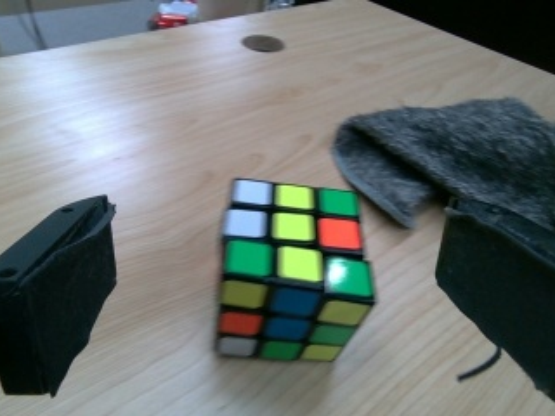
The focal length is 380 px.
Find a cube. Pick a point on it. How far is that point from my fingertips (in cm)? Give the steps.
Where the fingertips would meet: at (271, 229), depth ≈ 11.2 cm
Cube: at (293, 281), depth ≈ 12.9 cm
Ahead = object depth - fingertip depth = 12.9 - 11.2 = 1.7 cm
Right of the fingertips ≈ 0.9 cm
Down from the fingertips ≈ 1.9 cm
Straight-line distance = √(ahead² + right² + down²) = √(1.7² + 0.9² + 1.9²) = 2.7 cm
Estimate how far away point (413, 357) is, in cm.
17.3
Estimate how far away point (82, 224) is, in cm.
8.6
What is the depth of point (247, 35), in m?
0.44
